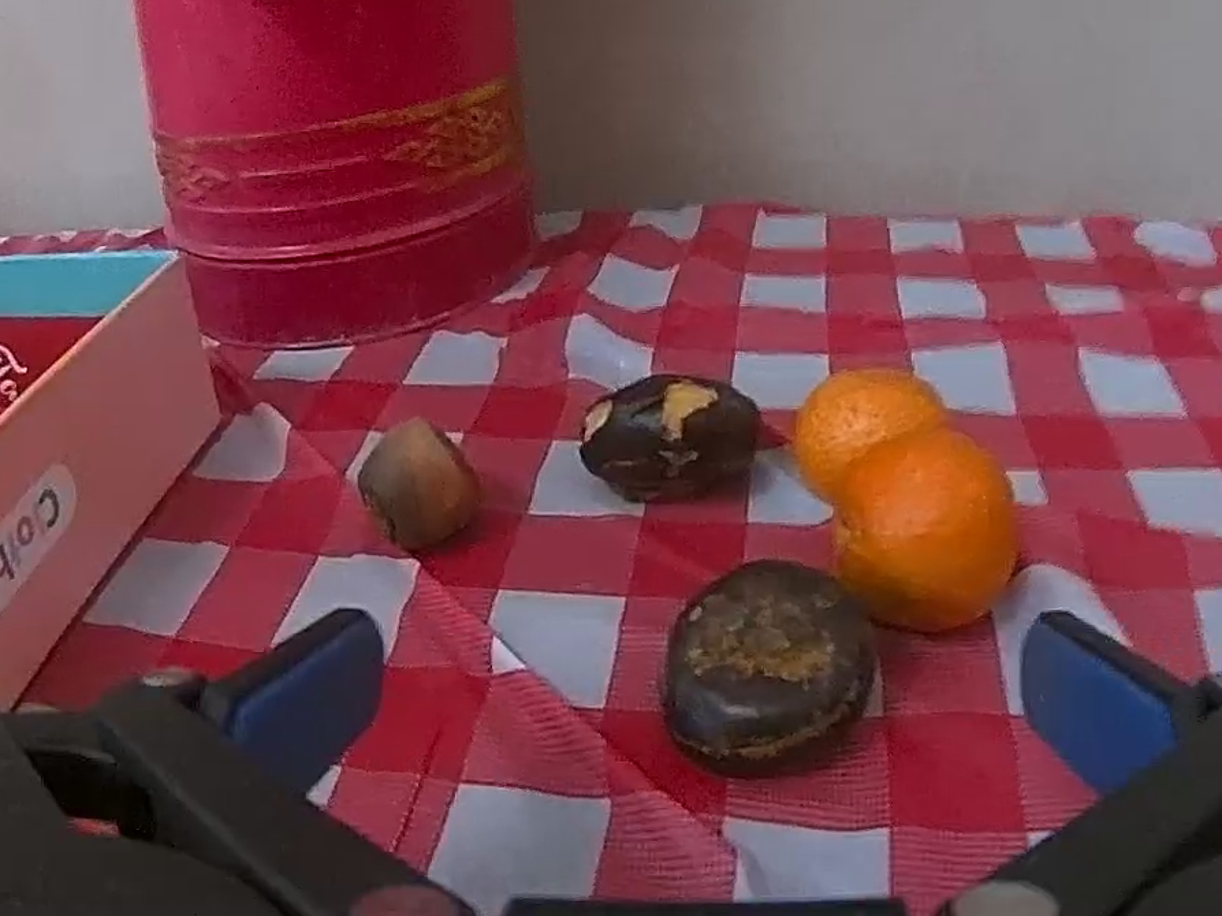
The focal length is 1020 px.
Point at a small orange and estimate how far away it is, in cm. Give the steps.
Pixel: (927, 503)
Edge pixels: (920, 432), (929, 631)
Size in the image = √((929 - 920)² + (631 - 432)²) = 199 px
Physical size ≈ 4.1 cm
Depth = focal length · physical size / size in the image = 1020 · 4.1 / 199 = 21.0 cm
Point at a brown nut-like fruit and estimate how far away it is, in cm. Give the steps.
Pixel: (662, 435)
Edge pixels: (582, 438), (760, 438)
Size in the image = 760 - 582 = 178 px
Physical size ≈ 4.3 cm
Depth = focal length · physical size / size in the image = 1020 · 4.3 / 178 = 24.6 cm
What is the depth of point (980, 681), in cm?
19.8
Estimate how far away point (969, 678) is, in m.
0.199
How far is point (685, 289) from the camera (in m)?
0.361
